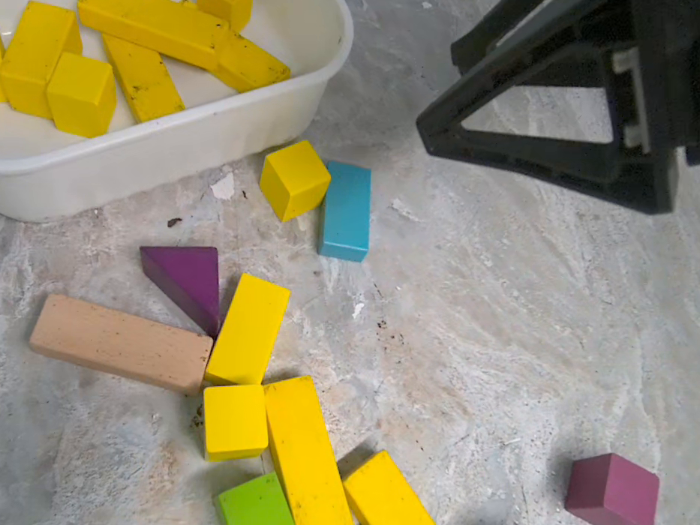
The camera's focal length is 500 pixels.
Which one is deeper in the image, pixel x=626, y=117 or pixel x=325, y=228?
Pixel x=325, y=228.
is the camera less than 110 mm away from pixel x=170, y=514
No.
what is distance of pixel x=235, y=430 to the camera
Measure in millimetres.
231 mm.
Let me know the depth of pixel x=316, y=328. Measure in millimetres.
300 mm.
